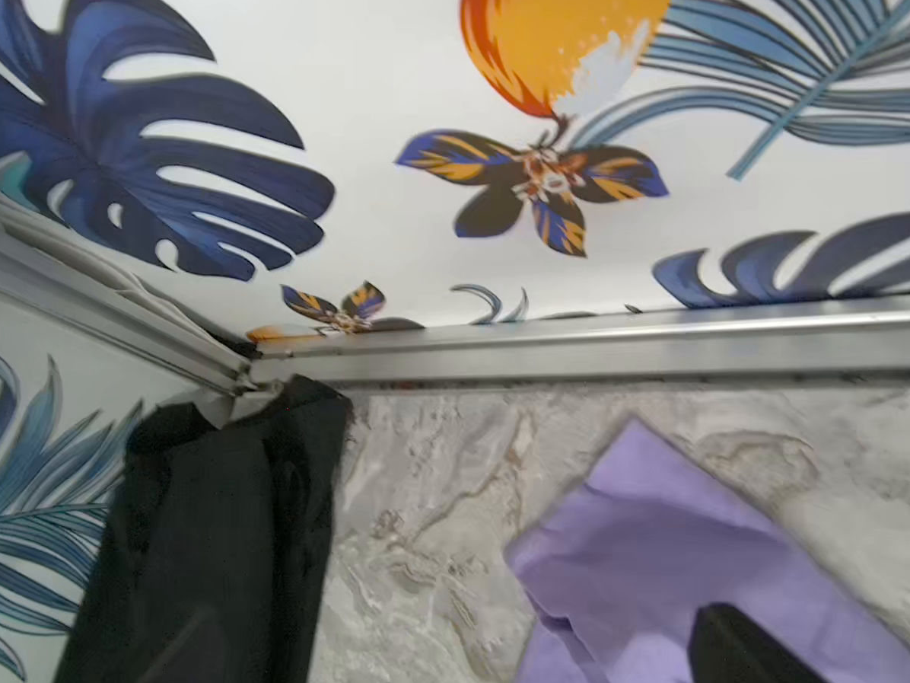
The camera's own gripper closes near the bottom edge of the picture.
[INFO] the folded black shirt located at (209,552) along-axis offset from the fingertips: 0.190 m
[INFO] the purple shirt located at (628,590) along-axis offset from the fingertips: 0.124 m
[INFO] sideways alignment to the folded black shirt located at (209,552): Left by 0.168 m
[INFO] the purple shirt located at (628,590) sideways distance from gripper: Right by 0.091 m
